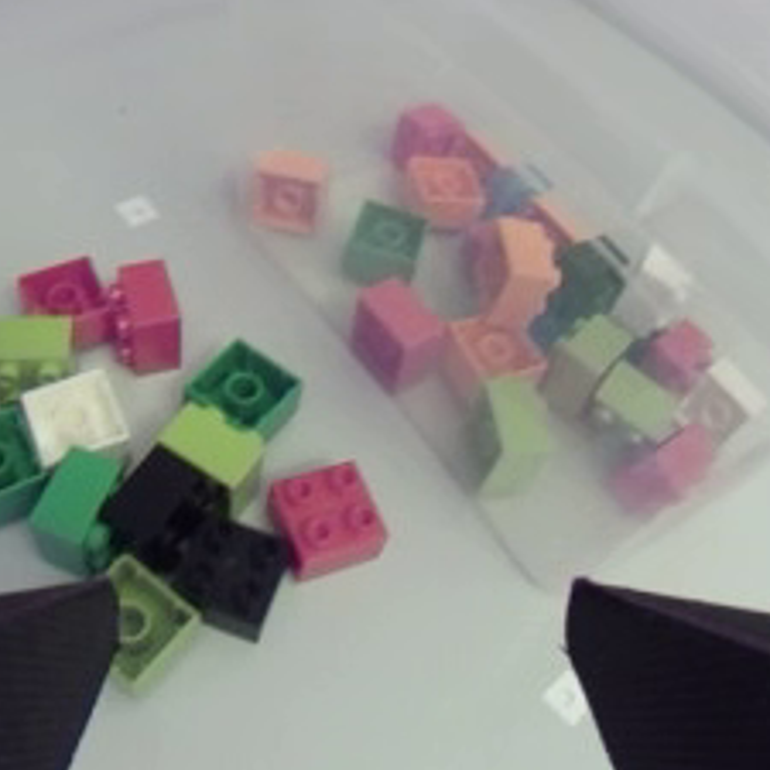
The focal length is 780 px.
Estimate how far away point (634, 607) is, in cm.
8.2
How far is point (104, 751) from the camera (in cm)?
21.8
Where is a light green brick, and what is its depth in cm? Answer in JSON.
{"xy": [203, 439], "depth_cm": 25.4}
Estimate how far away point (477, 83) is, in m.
0.182
